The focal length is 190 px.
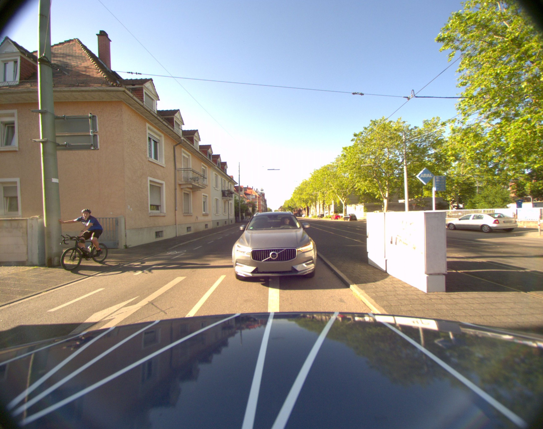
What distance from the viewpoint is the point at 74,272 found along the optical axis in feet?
18.8

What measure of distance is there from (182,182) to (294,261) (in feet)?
43.4

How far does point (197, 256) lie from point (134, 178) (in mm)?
5725

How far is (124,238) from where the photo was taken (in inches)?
362

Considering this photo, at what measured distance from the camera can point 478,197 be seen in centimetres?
2237

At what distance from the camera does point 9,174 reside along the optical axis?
30.2ft

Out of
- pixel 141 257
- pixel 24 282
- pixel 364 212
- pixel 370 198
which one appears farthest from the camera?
pixel 370 198

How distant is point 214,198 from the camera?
76.6 feet

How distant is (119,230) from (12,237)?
330 centimetres

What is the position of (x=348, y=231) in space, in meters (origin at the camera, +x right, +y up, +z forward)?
(6.01, -1.22, 15.15)

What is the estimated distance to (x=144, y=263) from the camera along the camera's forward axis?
7.21m

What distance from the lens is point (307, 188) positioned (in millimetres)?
72700

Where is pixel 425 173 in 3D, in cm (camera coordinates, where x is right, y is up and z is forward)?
(1893, 534, 2360)

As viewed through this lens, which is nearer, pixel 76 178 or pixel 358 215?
pixel 76 178

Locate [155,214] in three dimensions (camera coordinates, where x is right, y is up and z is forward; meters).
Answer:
(-7.38, 0.12, 12.05)

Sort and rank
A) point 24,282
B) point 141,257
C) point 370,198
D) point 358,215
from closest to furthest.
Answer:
point 24,282
point 141,257
point 358,215
point 370,198

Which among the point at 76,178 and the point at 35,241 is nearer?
the point at 35,241

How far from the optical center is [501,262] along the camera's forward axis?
555 cm

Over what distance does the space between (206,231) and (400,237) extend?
1798cm

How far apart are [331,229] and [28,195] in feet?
62.6

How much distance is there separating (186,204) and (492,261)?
57.8ft

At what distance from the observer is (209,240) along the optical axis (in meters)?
13.4

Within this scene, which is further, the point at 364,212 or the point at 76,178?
the point at 364,212
